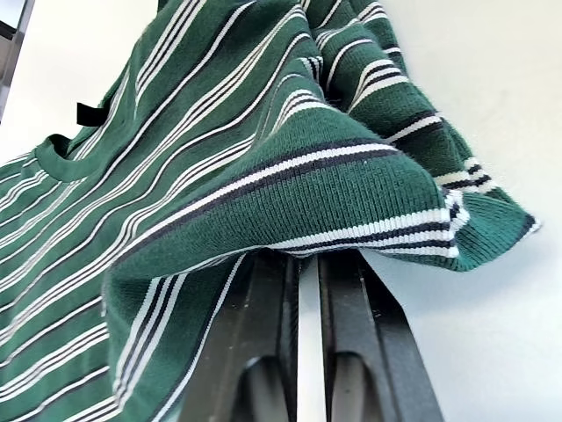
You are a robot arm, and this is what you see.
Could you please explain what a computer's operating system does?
It manages the computer's hardware and lets other programs run on it.
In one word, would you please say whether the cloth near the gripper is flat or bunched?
Bunched
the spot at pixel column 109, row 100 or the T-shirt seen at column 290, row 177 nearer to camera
the T-shirt seen at column 290, row 177
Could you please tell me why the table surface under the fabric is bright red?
It isn't red; it's white.
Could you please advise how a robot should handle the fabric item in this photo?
Pinch it firmly but gently, and lift it slowly so that it doesn't snag or slip.
